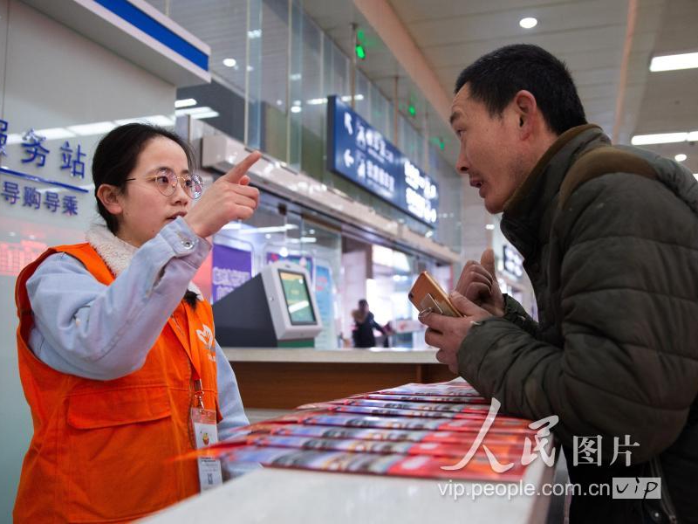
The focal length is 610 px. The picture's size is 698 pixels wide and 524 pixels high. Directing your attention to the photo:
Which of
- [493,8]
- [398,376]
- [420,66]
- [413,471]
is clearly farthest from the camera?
[420,66]

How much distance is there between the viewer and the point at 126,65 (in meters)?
3.94

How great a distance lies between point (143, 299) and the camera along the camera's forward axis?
115cm

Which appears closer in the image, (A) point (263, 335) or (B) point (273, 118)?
(A) point (263, 335)

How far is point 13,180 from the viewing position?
3105 millimetres

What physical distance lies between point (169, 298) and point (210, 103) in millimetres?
4276

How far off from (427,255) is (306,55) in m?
5.76

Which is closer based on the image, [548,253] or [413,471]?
[413,471]

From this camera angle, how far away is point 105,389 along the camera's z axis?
1.25 metres

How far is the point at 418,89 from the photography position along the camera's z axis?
915 cm

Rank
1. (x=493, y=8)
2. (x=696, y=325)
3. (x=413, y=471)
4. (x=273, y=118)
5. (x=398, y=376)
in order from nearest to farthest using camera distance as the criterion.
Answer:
(x=413, y=471)
(x=696, y=325)
(x=398, y=376)
(x=273, y=118)
(x=493, y=8)

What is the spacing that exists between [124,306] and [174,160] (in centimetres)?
57

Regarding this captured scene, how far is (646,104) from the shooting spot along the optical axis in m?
7.58

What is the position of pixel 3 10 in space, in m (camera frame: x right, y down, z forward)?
(-1.78, -1.29, 3.13)

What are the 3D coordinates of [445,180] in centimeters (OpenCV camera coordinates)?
(215, -182, 1348)

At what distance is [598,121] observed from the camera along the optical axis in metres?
11.2

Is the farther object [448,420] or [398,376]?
[398,376]

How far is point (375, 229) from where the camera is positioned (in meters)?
8.45

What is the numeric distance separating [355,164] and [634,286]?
6283mm

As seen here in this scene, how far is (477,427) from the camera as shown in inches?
31.1

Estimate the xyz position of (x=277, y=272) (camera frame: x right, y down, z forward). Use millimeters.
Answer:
(-376, 53, 3210)

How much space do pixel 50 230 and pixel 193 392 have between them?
231cm

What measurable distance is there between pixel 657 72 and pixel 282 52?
425 cm
